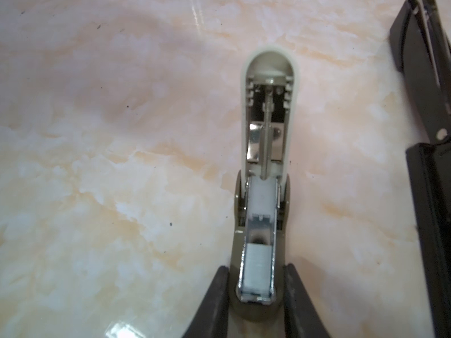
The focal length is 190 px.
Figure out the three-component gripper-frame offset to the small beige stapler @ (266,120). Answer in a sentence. You'd move 0.3 inches right, 2.7 inches up and 0.7 inches forward.
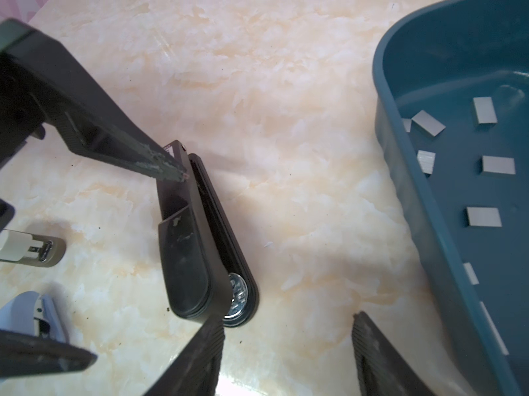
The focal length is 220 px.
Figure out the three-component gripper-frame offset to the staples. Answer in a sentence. You'd move 5.3 inches right, 0.4 inches up and 2.6 inches forward.
